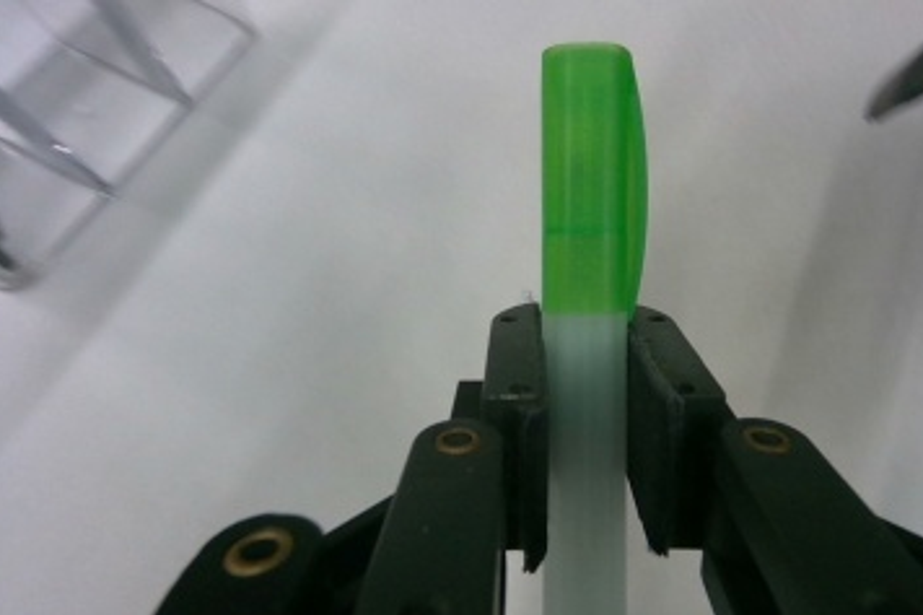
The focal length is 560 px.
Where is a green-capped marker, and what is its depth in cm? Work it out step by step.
Location: (595, 151)
Edge pixels: (545, 333), (626, 333)
Size in the image = 626 - 545 = 81 px
True size ≈ 1.4 cm
Depth = focal length · true size / size in the image = 560 · 1.4 / 81 = 9.7 cm
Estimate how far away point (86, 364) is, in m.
0.169
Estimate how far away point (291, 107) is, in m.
0.207
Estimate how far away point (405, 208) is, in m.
0.196
